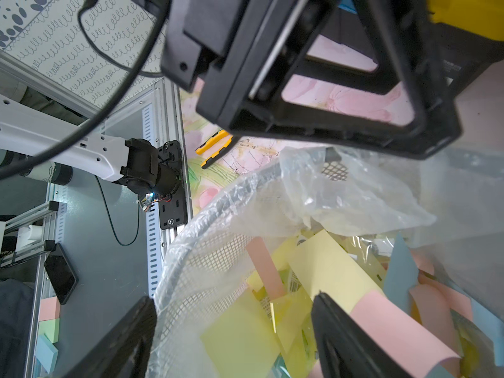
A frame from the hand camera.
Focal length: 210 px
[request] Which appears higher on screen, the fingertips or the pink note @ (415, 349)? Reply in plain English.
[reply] The fingertips are higher in the picture.
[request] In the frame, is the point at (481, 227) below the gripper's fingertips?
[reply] Nope.
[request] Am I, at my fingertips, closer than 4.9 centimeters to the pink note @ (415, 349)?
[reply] Nope.
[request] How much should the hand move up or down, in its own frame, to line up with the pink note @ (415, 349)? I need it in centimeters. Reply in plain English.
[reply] The TCP, moving up or down in gripper coordinates to center on the pink note @ (415, 349), needs to go 4.8 centimeters down.
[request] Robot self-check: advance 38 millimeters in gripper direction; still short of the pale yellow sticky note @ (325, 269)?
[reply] Yep.
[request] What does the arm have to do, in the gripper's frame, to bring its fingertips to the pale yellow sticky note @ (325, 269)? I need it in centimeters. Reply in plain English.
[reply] The hand-frame displacement from the fingertips to the pale yellow sticky note @ (325, 269) is 8.7 centimeters right, 6.6 centimeters down and 8.1 centimeters forward.
